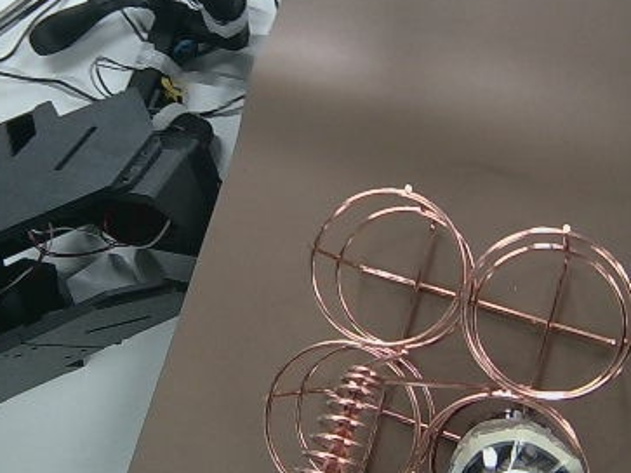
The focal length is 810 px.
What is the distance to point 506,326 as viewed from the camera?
49.2cm

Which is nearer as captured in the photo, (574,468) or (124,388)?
(574,468)

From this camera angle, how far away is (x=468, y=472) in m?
0.36

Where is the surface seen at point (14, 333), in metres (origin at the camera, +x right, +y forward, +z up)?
(-0.207, 0.552, -0.066)

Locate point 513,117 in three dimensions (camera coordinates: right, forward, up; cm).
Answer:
(12.2, 50.1, 7.4)

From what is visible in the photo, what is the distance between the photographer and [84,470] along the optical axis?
0.65 m

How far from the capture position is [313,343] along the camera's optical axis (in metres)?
0.52

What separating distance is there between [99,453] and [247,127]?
0.961ft

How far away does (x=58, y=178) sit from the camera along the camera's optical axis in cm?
53.4

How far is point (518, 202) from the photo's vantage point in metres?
0.50

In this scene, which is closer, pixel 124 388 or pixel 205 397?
pixel 205 397

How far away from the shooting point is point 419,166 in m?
0.51

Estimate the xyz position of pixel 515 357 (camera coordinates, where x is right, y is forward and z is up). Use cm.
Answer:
(11.9, 48.9, -7.2)

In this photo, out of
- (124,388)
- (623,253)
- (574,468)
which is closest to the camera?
(574,468)

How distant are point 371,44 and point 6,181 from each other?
0.26 m

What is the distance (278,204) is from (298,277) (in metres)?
0.05

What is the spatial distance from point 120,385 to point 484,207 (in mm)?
325

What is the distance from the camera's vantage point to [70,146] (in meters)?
0.54

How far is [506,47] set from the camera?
505 mm

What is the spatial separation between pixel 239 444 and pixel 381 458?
0.300 feet

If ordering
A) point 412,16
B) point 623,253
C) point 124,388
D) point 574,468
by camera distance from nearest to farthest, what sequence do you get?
point 574,468, point 623,253, point 412,16, point 124,388

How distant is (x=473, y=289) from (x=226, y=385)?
16.9cm

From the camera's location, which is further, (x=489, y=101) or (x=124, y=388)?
(x=124, y=388)
